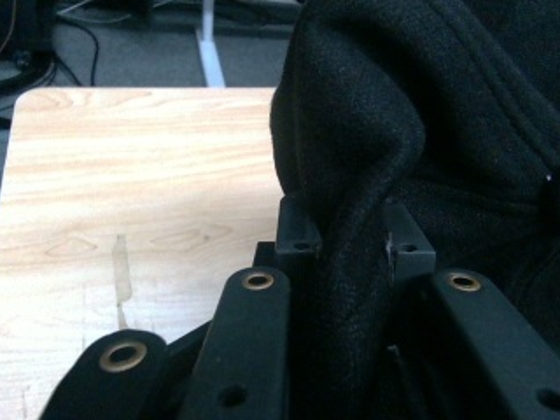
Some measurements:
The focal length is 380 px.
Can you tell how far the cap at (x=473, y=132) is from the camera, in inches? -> Approx. 4.0 inches
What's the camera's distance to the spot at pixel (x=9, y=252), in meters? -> Approx. 0.270 meters
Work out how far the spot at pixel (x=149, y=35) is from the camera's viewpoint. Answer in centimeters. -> Approx. 157.3 centimeters
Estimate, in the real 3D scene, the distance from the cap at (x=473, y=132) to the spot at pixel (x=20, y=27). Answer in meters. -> Approx. 1.585 meters
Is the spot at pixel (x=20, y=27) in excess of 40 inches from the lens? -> Yep
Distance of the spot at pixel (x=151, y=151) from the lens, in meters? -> Approx. 0.353 meters
